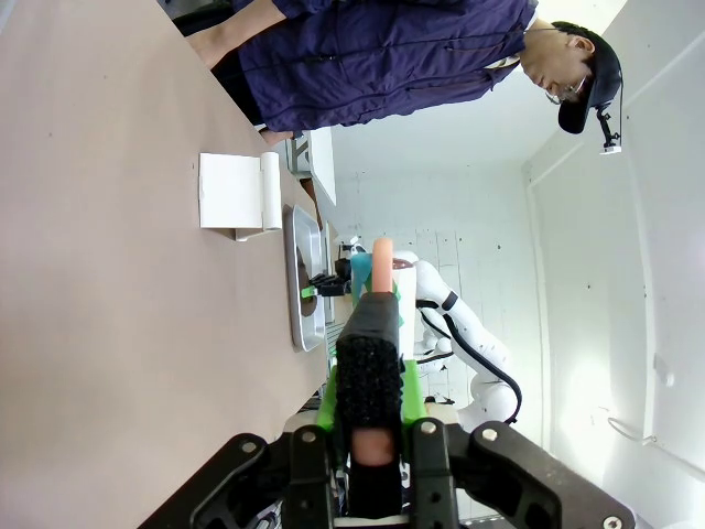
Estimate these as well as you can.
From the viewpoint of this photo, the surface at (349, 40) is 25.7 in away.
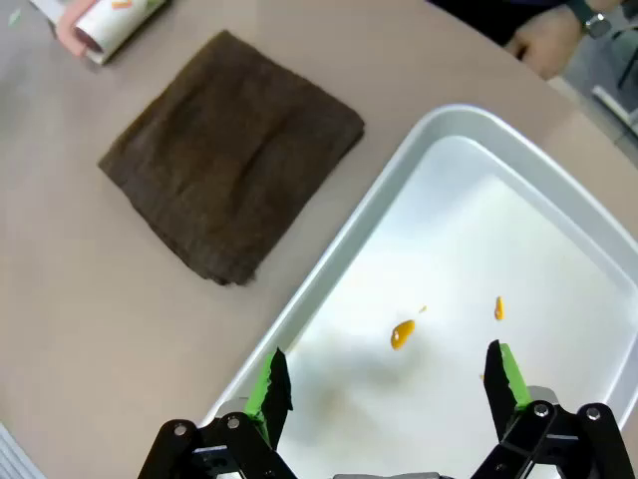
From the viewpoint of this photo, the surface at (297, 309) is 8.9 in away.
